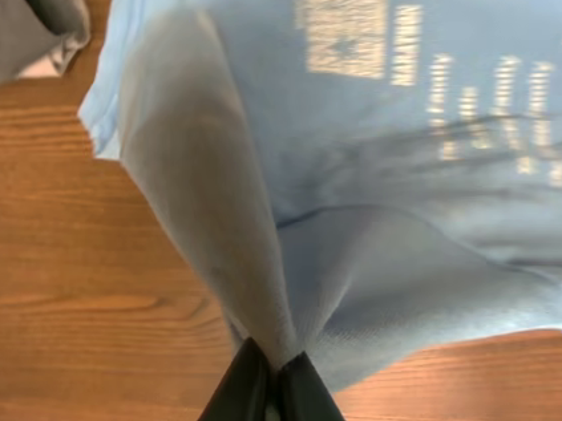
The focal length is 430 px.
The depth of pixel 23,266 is 367 mm.
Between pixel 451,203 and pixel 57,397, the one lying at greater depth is pixel 57,397.
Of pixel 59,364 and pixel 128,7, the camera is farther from pixel 59,364.
